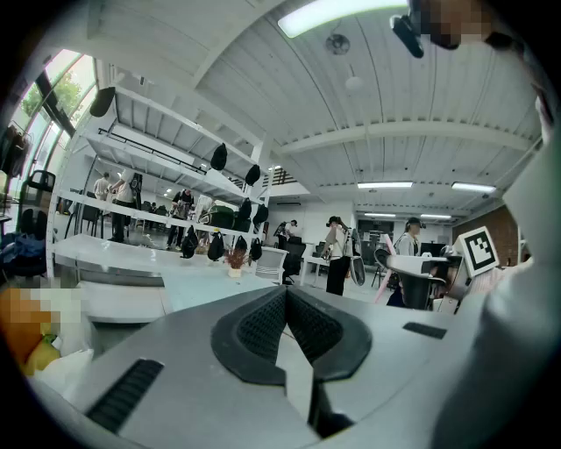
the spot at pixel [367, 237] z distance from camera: 4.9 meters
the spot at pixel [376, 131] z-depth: 1.5 meters
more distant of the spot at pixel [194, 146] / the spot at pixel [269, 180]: the spot at pixel [269, 180]
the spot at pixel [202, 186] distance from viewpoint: 1.3 meters
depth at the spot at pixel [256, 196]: 1.9 meters
